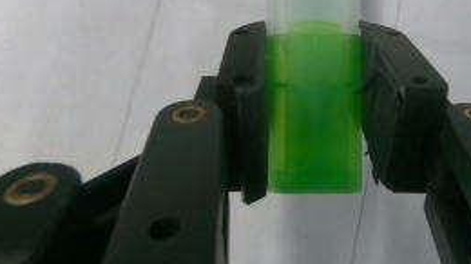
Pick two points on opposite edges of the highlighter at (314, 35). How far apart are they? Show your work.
Actual size ~ 2.2 cm
Endpoints: (267, 35), (359, 35)
Size in the image = 359 - 267 = 92 px
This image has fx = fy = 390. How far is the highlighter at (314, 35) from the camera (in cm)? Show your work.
Depth = focal length * actual size / size in the image = 390 * 2.2 / 92 = 9.3 cm
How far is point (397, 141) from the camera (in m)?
0.080
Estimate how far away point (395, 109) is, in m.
0.078
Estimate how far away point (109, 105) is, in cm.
15.4
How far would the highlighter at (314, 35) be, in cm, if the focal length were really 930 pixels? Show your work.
Depth = focal length * actual size / size in the image = 930 * 2.2 / 92 = 22.2 cm
